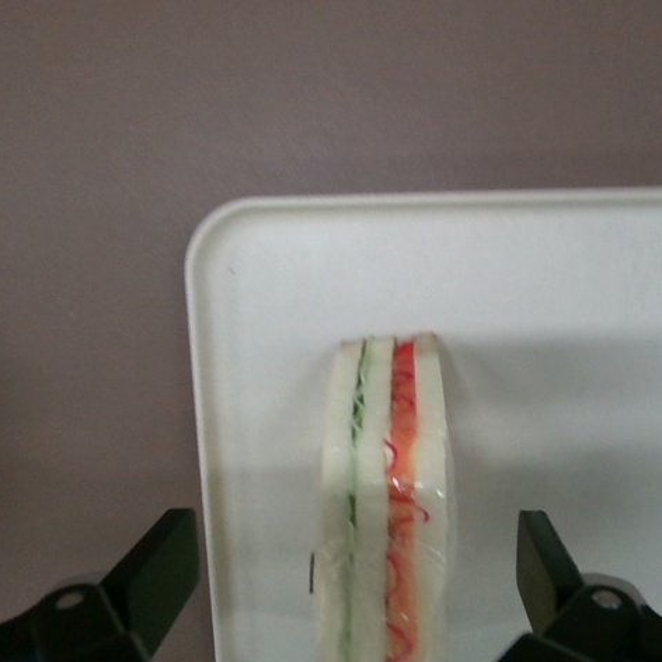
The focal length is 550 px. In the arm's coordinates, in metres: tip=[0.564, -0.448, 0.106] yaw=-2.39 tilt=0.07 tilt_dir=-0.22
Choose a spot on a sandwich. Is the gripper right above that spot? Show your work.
Sandwich: at (380, 505)
Spot straight below the gripper: (368, 492)
Error right in the picture ≈ 0.004 m
Error up in the picture ≈ -0.005 m
Picture right, in the arm's axes = (cos(yaw), sin(yaw)) = (cos(-2.39), sin(-2.39)) = (-0.731, -0.683)
Picture up, in the arm's axes = (-sin(yaw), cos(yaw)) = (0.683, -0.731)
Move = error right × picture right + error up × picture up = 0.004 × (-0.731, -0.683) + (-0.005) × (0.683, -0.731) = (-0.006, 0.001) m
New position = tip + move = (0.564, -0.448) + (-0.006, 0.001) = (0.558, -0.447) m
Length of the move = √((-0.006)² + 0.001²) = 0.006 m
Lined up (within 0.02 m)? 0.006 < 0.02, so yes
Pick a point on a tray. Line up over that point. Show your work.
Tray: at (623, 324)
Spot straight below the gripper: (368, 492)
Error right in the picture ≈ 0.112 m
Error up in the picture ≈ 0.050 m
Picture right, in the arm's axes = (cos(yaw), sin(yaw)) = (cos(-2.39), sin(-2.39)) = (-0.731, -0.683)
Picture up, in the arm's axes = (-sin(yaw), cos(yaw)) = (0.683, -0.731)
Move = error right × picture right + error up × picture up = 0.112 × (-0.731, -0.683) + 0.050 × (0.683, -0.731) = (-0.048, -0.113) m
New position = tip + move = (0.564, -0.448) + (-0.048, -0.113) = (0.516, -0.561) m
Length of the move = √((-0.048)² + (-0.113)²) = 0.123 m
Lined up before the move (within 0.02 m)? 0.123 ≥ 0.02, so no
